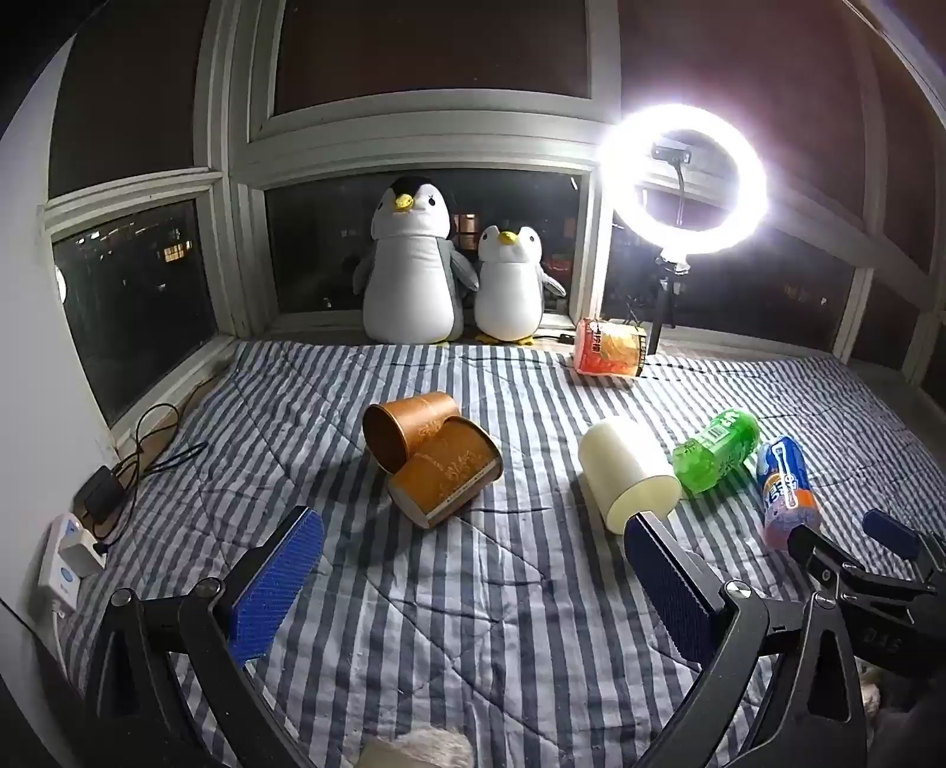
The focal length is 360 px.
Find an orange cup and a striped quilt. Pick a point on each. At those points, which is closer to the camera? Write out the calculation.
Orange cup: at (461, 459), depth ≈ 29.8 cm
Striped quilt: at (507, 625), depth ≈ 22.9 cm
Compare the depths: 22.9 < 29.8
Answer: striped quilt
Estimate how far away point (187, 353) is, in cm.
55.7
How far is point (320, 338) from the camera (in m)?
0.65
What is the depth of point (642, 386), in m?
0.52
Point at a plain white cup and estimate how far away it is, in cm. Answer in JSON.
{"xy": [628, 473], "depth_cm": 27.5}
